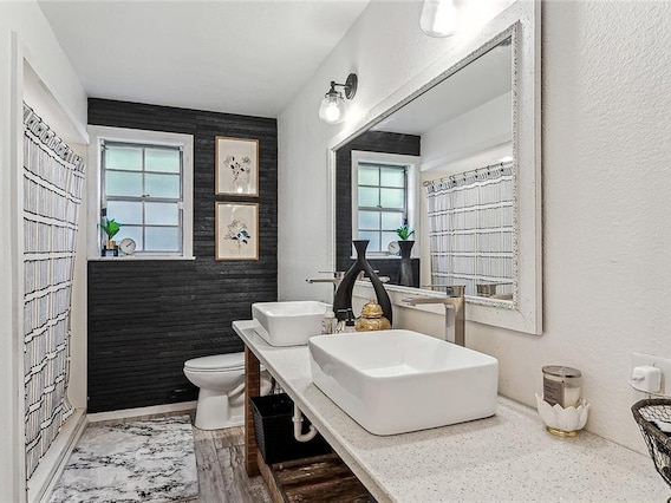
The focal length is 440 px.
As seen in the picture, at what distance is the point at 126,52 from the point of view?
2.55 metres

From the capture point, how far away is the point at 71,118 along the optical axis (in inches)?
108

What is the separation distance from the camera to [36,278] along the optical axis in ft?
7.12

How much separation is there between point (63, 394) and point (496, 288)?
2.80 m

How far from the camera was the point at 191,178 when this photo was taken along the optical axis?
356cm

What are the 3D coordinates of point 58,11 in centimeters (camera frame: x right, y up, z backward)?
(-134, 116, -213)

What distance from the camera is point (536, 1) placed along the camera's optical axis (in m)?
1.14

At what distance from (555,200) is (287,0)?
1590 mm

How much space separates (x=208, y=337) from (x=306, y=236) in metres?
1.28

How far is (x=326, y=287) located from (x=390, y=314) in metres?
0.91

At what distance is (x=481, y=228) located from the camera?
139 cm

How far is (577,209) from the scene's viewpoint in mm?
1055

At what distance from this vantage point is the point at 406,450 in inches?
36.3

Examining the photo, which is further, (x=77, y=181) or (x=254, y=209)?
(x=254, y=209)

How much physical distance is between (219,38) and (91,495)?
247 cm

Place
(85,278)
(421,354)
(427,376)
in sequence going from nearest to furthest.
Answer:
(427,376) → (421,354) → (85,278)

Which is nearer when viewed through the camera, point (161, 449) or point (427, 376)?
point (427, 376)

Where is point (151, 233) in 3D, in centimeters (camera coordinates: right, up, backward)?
(-148, 15, -356)

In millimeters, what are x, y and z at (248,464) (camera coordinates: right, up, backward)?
(-479, -1176, -2435)

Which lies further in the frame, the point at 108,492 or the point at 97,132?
the point at 97,132

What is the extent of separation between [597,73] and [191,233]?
3.12m

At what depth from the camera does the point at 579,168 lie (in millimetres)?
1049

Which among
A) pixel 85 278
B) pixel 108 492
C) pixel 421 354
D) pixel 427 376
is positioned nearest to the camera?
pixel 427 376
